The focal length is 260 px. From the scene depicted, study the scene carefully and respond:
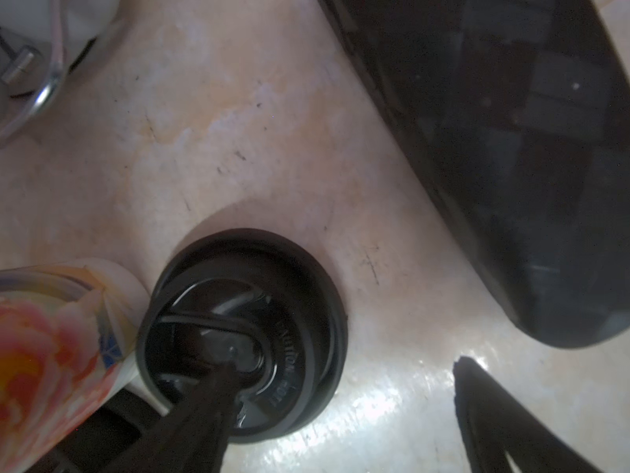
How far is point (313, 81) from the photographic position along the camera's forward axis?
0.358ft

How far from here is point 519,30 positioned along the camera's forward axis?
0.06 meters

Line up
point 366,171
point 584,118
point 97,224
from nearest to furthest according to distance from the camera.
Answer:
point 584,118 < point 366,171 < point 97,224

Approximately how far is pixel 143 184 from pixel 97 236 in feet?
0.12

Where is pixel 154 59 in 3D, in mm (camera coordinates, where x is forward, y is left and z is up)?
(123, 69, 72)

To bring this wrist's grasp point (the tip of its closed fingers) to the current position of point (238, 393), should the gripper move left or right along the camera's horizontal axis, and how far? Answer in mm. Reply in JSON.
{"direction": "left", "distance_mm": 40}

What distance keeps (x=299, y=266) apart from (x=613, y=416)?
5.71 inches

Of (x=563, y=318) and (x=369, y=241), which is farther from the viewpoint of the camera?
(x=369, y=241)

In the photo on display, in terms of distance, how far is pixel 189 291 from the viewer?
112mm

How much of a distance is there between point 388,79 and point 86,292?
0.443 feet

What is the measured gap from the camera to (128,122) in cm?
12.9

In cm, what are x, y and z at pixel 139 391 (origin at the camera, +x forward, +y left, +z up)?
(14.5, 8.8, -7.3)

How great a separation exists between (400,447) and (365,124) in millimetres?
136

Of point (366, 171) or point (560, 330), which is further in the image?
point (366, 171)

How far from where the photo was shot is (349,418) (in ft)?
0.41

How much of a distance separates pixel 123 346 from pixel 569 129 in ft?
0.56

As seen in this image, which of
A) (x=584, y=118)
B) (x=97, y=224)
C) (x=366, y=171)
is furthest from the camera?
(x=97, y=224)

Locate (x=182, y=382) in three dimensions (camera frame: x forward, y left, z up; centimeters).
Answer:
(11.6, 5.4, -5.6)

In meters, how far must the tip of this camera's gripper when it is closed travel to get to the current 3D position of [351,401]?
0.04

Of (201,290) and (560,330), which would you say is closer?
(560,330)

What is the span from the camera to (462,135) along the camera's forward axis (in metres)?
0.07

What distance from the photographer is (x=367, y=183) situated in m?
0.11

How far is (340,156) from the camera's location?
111 mm

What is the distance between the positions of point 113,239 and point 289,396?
10.8 centimetres

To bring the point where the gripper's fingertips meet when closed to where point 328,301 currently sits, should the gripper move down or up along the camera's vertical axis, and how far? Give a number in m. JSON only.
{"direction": "up", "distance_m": 0.024}

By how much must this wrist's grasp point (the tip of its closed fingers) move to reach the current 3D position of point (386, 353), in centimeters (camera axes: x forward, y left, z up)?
(2.2, -2.2, 0.0)

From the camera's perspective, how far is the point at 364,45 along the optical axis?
0.266 ft
